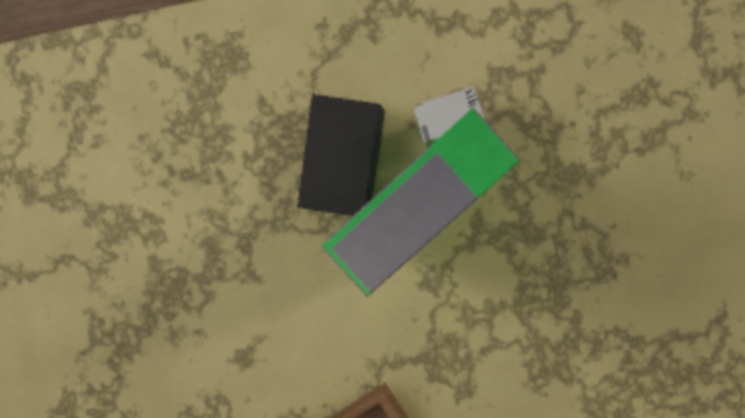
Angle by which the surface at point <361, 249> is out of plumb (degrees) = 90 deg
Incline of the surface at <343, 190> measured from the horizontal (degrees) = 0 deg
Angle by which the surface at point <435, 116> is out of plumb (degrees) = 90 deg
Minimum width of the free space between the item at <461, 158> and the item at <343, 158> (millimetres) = 9 millimetres
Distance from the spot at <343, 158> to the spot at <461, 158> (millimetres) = 161 millimetres
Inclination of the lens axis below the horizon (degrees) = 82 deg
